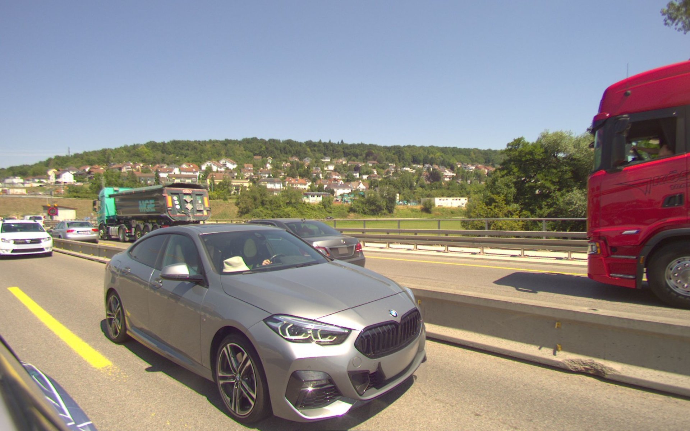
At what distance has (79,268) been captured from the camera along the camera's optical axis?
11365 millimetres

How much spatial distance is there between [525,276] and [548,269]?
149 cm

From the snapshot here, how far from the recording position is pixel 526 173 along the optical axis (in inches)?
1799

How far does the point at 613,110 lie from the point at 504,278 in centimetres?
398

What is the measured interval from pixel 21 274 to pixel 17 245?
6.05 metres

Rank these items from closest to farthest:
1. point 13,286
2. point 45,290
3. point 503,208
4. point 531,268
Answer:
1. point 45,290
2. point 13,286
3. point 531,268
4. point 503,208

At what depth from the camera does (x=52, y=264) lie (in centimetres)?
1254

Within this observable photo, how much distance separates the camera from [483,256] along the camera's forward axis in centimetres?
1220

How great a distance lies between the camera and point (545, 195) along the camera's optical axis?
47369mm

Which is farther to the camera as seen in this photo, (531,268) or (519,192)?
(519,192)

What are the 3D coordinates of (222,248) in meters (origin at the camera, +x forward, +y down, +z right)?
(5.05, 0.46, -1.65)

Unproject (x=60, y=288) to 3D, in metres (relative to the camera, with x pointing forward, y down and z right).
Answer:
(7.85, 1.57, -6.11)

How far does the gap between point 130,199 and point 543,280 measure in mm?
22206

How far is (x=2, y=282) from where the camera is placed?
28.8 feet

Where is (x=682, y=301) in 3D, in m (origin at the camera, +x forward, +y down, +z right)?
(5.85, 1.39, 5.60)

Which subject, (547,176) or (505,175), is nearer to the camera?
(547,176)

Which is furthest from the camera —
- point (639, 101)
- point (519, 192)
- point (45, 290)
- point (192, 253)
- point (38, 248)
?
point (519, 192)

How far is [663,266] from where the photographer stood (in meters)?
5.60

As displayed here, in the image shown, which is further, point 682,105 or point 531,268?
point 531,268

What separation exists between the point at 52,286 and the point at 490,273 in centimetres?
1034

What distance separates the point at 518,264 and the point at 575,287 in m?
3.58

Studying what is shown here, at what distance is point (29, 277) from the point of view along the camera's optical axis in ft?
31.4

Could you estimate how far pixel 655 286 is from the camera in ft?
18.7
